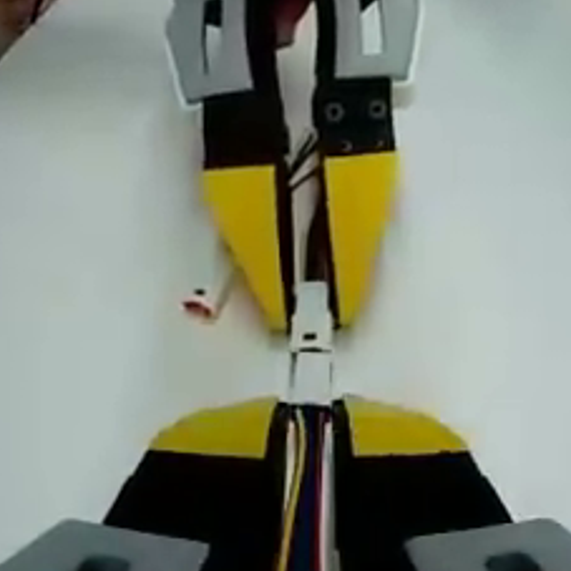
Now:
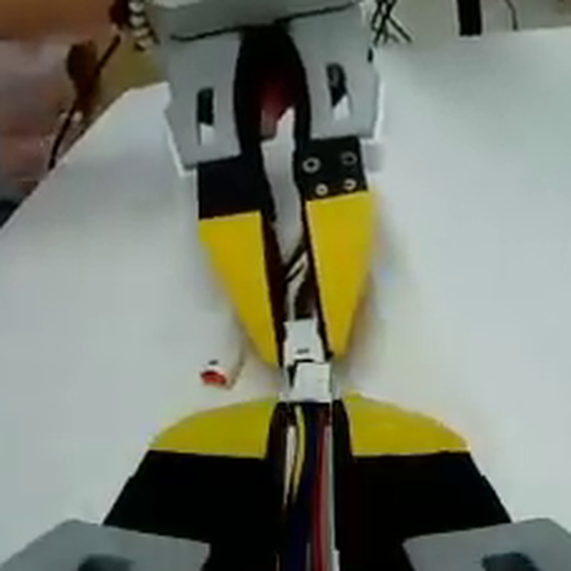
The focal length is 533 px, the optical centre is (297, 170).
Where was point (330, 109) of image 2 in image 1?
[359, 35]
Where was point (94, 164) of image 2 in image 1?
[78, 27]
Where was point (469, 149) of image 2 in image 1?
[483, 73]
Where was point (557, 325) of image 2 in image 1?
[554, 303]
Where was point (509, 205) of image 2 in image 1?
[520, 149]
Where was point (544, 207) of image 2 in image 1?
[555, 160]
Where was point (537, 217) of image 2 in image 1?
[547, 171]
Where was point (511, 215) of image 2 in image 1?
[521, 162]
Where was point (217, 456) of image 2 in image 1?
on the gripper
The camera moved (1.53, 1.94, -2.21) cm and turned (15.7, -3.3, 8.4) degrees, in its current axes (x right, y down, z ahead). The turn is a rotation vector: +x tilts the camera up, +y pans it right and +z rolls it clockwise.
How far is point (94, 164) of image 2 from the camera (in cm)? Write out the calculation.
In image 1: (78, 27)
Lens distortion: too large to triangulate
Estimated depth ~ 38.1 cm
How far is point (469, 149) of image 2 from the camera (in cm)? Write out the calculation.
In image 1: (483, 73)
Lens distortion: too large to triangulate
Estimated depth ~ 30.6 cm
